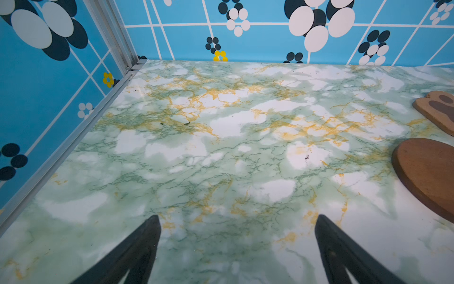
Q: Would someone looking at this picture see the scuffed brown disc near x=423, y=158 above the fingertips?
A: Yes.
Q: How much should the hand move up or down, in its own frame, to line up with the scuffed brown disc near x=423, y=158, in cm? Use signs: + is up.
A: -3.1
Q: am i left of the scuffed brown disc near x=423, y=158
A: Yes.
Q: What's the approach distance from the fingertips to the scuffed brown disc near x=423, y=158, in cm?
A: 10.1
